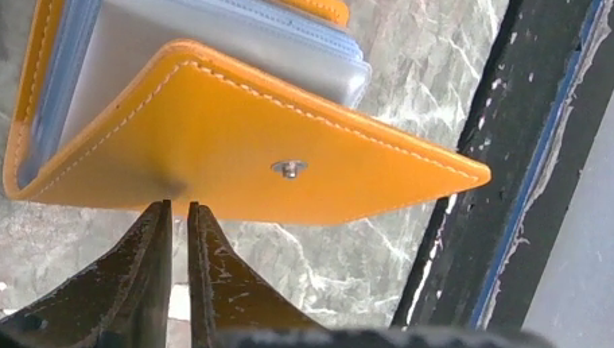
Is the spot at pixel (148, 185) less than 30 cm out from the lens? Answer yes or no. yes
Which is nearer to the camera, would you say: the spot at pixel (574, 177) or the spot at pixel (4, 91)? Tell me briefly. That's the spot at pixel (4, 91).
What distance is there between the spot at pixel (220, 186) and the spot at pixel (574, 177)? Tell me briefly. Roughly 28.7 cm.
